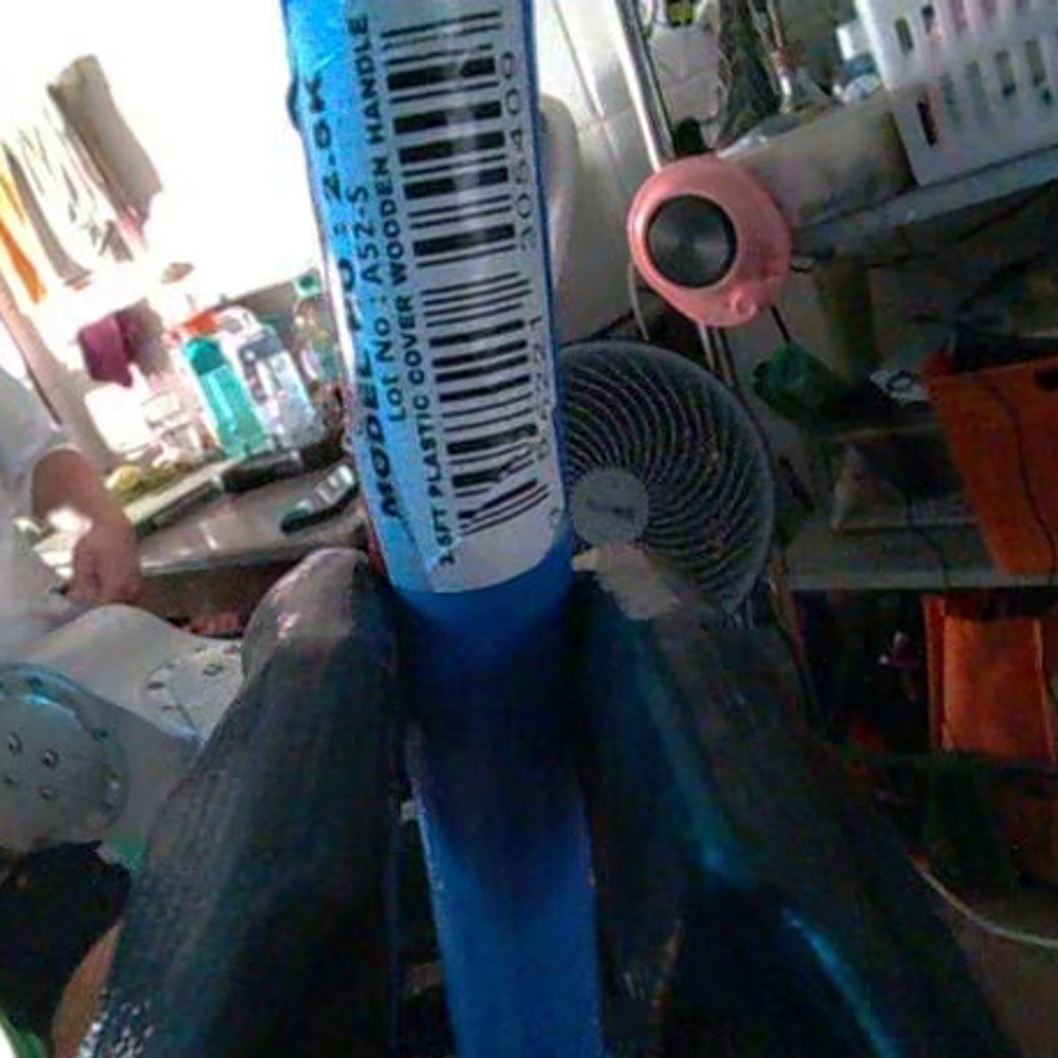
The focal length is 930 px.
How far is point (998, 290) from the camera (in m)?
0.918
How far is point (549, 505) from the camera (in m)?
0.080
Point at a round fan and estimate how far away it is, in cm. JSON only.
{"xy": [665, 450], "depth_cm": 77.6}
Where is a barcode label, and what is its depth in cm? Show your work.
Pixel: (422, 156)
Opposite edges: (348, 301), (546, 285)
Span in pixels = √((546 − 348)² + (301 − 285)²) = 199 px
Real span ≈ 1.5 cm
Depth = focal length × real span / span in pixels = 930 × 1.5 / 199 = 7.0 cm
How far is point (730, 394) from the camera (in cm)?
76.0
